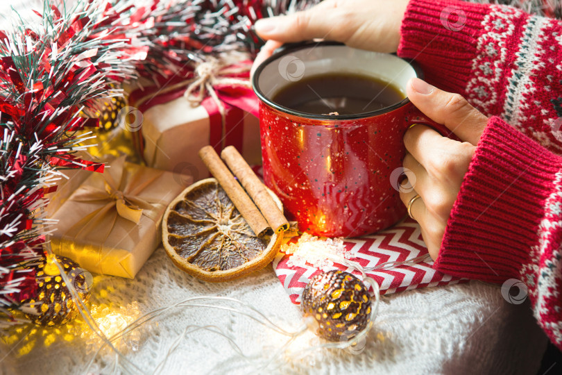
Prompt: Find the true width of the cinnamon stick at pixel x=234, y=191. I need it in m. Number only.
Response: 0.009

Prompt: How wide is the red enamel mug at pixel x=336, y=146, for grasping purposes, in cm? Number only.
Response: 9.4

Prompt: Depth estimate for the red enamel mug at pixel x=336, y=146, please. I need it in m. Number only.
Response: 0.311

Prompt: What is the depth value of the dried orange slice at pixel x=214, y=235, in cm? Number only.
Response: 34.1

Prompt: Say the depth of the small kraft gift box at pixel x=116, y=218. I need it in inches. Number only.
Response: 13.5

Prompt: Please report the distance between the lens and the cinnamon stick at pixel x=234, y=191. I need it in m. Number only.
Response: 0.360

